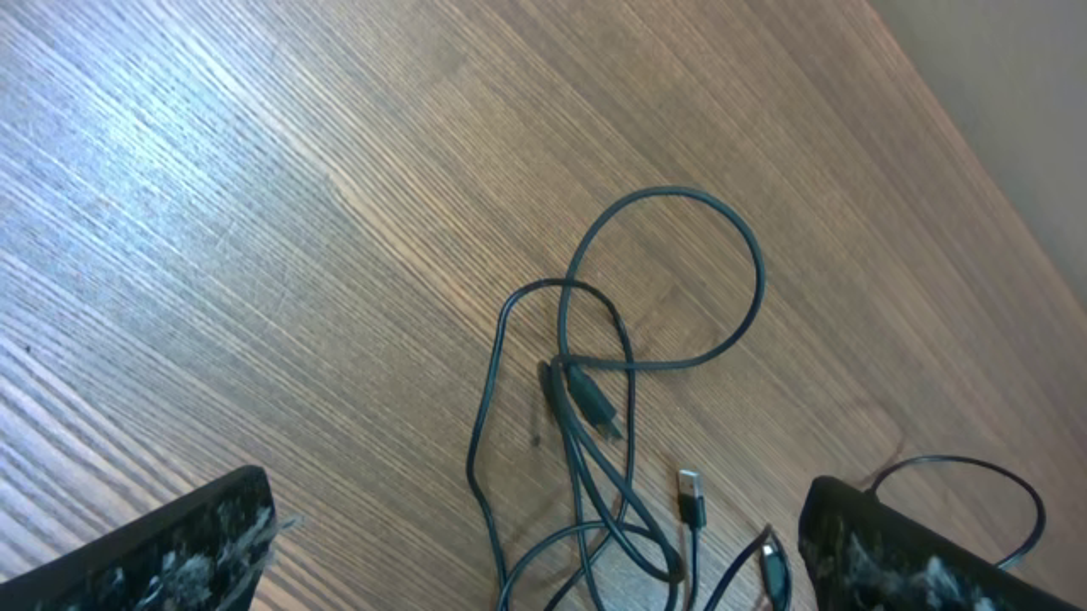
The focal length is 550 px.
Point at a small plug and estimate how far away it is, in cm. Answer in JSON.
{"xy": [692, 501], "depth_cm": 30.3}
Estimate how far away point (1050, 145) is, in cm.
41.1
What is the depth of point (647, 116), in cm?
31.8
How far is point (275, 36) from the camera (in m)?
0.246
